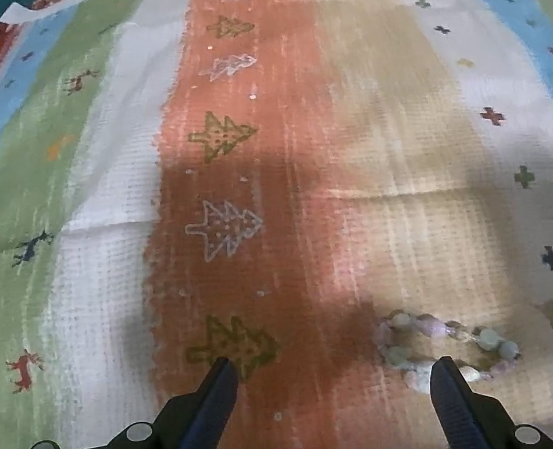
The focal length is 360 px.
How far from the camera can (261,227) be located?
190 mm

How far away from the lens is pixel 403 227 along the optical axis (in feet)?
0.606

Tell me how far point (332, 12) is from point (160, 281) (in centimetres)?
26.8

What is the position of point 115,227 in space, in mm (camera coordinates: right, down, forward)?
(-95, -1, 196)

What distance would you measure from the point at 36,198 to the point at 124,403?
0.533 ft

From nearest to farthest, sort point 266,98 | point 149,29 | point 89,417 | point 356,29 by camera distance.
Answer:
point 89,417 → point 266,98 → point 356,29 → point 149,29

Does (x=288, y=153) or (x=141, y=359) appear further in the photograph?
(x=288, y=153)

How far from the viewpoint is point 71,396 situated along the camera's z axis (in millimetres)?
154

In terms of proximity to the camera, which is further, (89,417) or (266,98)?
(266,98)

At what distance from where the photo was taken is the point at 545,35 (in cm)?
27.8

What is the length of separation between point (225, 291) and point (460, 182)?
0.149m

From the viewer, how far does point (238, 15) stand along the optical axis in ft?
0.946

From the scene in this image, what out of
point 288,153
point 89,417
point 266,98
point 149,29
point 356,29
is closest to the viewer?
point 89,417

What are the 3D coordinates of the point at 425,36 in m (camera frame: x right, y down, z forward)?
(0.121, -0.171, 0.264)

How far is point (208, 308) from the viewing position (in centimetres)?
17.0

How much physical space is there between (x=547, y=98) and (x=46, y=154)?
409 millimetres

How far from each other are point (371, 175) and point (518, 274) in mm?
103

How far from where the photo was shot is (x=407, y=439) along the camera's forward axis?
0.134 m

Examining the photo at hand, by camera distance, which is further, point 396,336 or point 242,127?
point 242,127

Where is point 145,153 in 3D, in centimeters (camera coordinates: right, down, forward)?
(-8.6, -4.7, 21.9)

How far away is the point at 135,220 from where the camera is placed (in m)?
0.196

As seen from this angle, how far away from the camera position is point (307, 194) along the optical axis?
198 millimetres

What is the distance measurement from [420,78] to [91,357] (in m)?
0.282
